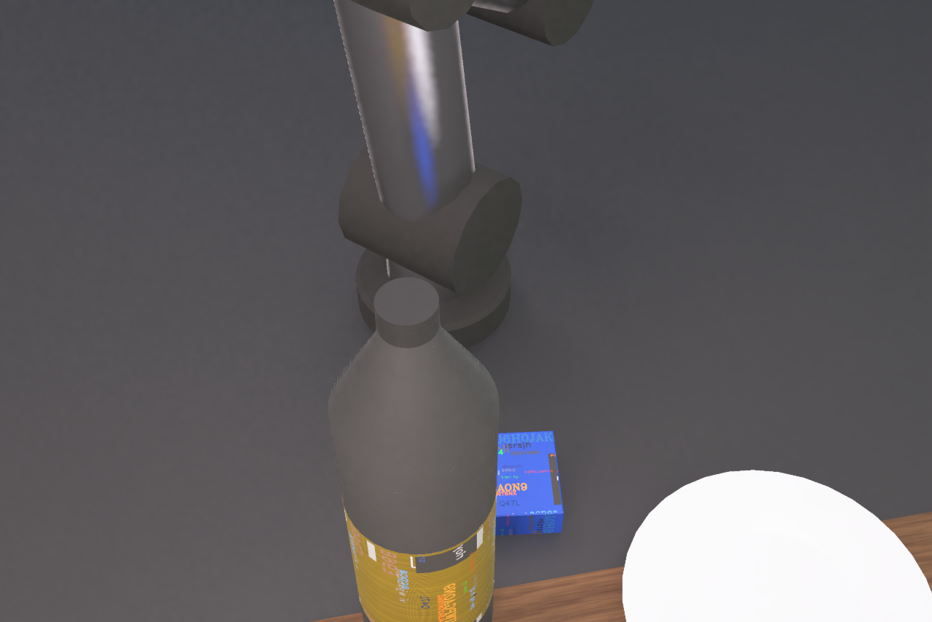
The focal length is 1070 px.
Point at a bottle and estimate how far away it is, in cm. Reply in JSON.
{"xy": [417, 465], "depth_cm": 52.0}
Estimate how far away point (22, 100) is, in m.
1.10
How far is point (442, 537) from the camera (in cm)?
57.1
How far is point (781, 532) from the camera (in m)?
0.76
